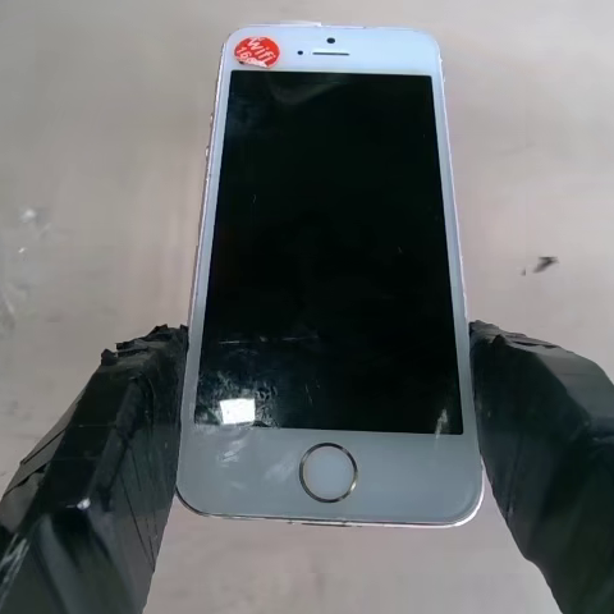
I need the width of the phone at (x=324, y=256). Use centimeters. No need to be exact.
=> Maybe 6 centimeters.
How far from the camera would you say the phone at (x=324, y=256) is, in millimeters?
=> Around 106 millimeters.
